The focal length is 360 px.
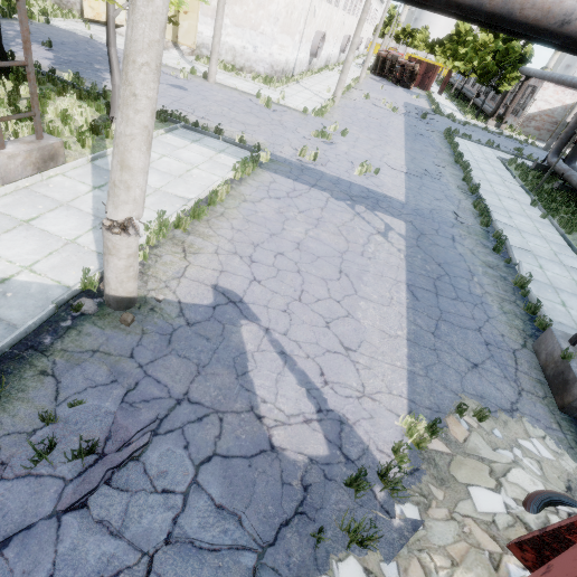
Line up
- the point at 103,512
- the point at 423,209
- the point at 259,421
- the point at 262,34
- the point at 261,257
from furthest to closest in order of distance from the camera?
1. the point at 262,34
2. the point at 423,209
3. the point at 261,257
4. the point at 259,421
5. the point at 103,512

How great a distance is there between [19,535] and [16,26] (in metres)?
25.2

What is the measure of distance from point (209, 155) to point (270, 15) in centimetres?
1739

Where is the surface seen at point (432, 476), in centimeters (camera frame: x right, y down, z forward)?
(188, 248, 493)

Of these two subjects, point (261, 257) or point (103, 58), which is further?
point (103, 58)

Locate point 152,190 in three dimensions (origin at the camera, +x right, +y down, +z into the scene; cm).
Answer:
(-342, -246, 873)

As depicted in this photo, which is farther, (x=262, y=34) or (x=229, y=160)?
(x=262, y=34)

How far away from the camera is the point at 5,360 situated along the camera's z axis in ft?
14.6

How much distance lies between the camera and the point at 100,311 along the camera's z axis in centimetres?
546

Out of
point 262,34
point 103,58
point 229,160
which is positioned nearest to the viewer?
point 229,160

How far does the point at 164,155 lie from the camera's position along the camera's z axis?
1049 cm

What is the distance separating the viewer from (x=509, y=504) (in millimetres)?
4347

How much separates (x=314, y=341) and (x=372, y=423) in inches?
63.0

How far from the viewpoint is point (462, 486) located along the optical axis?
476cm

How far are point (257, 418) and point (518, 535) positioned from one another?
309 cm

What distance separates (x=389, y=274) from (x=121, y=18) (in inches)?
1124

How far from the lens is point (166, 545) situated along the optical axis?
3565 mm

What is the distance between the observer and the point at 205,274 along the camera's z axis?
6845mm

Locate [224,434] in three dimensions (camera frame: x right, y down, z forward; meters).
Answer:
(-0.83, 1.85, 4.58)

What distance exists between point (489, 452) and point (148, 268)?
6.26 meters

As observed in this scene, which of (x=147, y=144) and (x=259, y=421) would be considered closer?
(x=147, y=144)

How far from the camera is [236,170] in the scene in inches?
409

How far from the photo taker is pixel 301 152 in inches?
536
